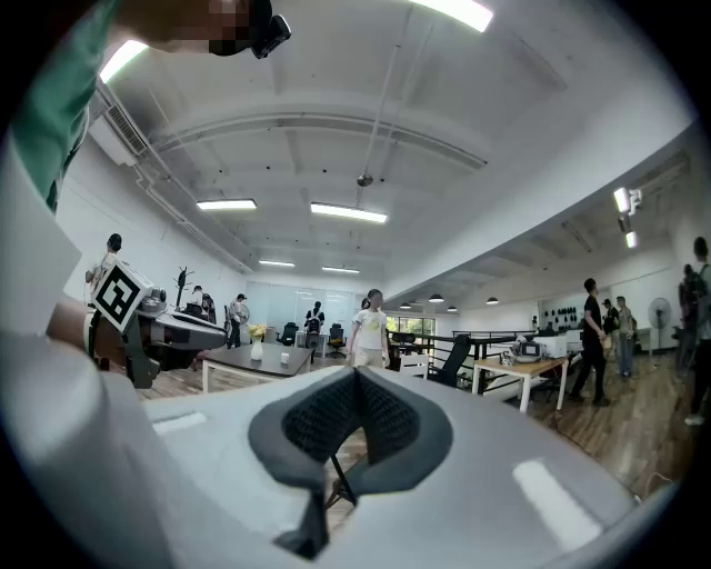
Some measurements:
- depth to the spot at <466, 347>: 2.0 m
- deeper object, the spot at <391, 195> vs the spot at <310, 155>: The spot at <391, 195>
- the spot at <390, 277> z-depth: 6.1 m
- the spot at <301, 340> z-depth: 5.4 m
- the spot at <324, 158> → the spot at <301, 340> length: 5.3 m
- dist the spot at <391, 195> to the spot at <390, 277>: 3.4 m
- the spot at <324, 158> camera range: 2.4 m
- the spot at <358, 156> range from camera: 2.4 m
